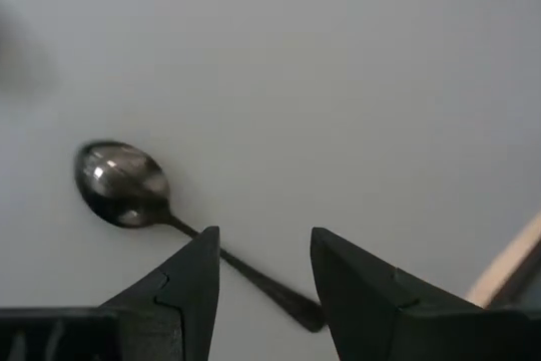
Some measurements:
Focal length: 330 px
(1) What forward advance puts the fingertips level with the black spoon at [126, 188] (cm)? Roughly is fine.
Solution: 6 cm
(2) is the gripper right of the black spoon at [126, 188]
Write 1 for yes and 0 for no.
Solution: 1
